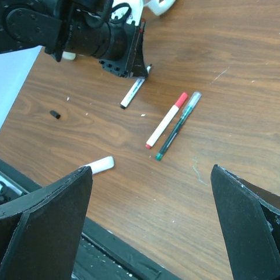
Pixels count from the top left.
how far is it the surface at (102, 263) to the dark pen at pixel (176, 127)
Answer: 27.4 cm
For the dark pen at pixel (176, 127) and the surface at (197, 242), which is farther from the camera?
Answer: the dark pen at pixel (176, 127)
So how much further back is the white red-capped marker at pixel (167, 120) than the surface at (74, 207), then?
Answer: 30.6 cm
So is the desk at pixel (241, 70) further from the camera than 71 cm, would you say? (yes/no)
Answer: no
